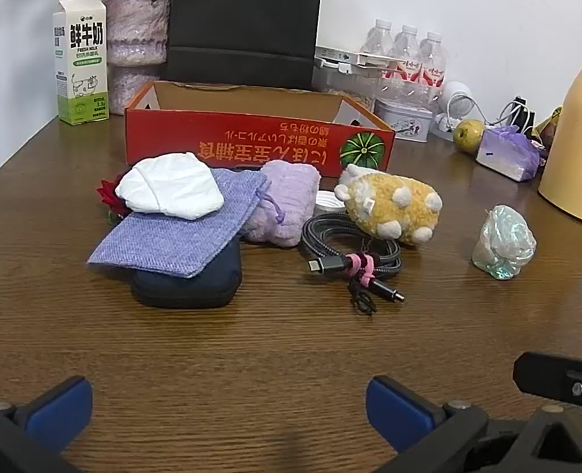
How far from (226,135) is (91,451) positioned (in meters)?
0.385

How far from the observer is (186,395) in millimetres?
216

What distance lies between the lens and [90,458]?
0.168 m

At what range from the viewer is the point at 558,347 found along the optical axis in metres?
0.303

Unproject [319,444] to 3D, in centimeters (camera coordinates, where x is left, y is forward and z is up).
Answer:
(-1.7, 20.2, -10.5)

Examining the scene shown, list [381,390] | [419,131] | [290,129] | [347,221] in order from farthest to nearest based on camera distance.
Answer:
[419,131] > [290,129] > [347,221] > [381,390]

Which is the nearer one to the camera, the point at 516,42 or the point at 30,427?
the point at 30,427

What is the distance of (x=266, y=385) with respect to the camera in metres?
0.232

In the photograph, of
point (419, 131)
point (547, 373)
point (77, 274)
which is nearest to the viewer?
point (547, 373)

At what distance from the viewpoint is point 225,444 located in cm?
19.3

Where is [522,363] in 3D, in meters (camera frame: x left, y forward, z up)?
(-0.108, 0.170, -0.054)

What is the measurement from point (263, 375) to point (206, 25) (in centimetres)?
62.7

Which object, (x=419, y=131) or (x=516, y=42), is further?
(x=516, y=42)

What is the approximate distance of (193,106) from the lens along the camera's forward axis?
67.6cm

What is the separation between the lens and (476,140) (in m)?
0.778

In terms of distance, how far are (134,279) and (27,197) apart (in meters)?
0.223

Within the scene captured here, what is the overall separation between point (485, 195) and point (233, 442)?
0.544 m

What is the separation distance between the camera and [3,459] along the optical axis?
0.198 feet

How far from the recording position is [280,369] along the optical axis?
0.245 m

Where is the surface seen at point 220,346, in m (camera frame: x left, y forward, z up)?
(0.042, 0.253, -0.067)

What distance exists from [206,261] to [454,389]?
180 mm

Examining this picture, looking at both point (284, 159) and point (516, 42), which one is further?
point (516, 42)

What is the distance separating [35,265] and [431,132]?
849mm
